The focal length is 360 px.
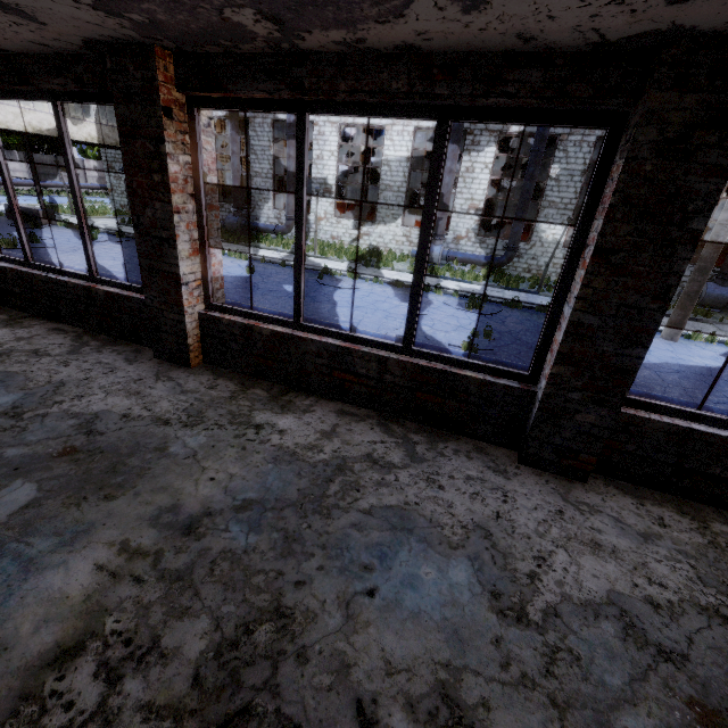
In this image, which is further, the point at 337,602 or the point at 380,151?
the point at 380,151

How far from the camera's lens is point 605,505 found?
10.2ft

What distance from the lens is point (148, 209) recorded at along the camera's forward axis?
3896mm

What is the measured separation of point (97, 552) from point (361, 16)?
3.76 meters

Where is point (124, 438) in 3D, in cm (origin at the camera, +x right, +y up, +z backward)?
(-216, -67, -328)

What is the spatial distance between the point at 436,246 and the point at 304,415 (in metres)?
18.7

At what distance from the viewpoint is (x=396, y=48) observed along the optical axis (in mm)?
2729

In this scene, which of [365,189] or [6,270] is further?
[365,189]

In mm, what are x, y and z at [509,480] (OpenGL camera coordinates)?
(1306, -1050, -3277)

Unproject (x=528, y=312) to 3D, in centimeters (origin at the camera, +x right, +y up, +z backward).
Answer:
(612, 193, -1355)

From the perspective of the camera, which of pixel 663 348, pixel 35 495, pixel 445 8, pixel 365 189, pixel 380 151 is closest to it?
pixel 445 8

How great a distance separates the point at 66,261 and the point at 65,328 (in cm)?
1127

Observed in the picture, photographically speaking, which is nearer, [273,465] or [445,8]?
[445,8]

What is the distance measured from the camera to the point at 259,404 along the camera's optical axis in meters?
4.00

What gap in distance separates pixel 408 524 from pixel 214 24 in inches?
155

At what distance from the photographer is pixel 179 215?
12.7 feet

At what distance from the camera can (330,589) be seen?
2225mm

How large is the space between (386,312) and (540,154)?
41.8 ft

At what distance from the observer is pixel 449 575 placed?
239cm

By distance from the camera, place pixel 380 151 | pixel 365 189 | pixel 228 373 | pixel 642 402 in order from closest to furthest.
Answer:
pixel 642 402 → pixel 228 373 → pixel 380 151 → pixel 365 189

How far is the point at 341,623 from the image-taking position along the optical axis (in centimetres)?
206

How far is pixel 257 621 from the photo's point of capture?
2023mm

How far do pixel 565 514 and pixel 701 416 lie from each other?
57.4 inches
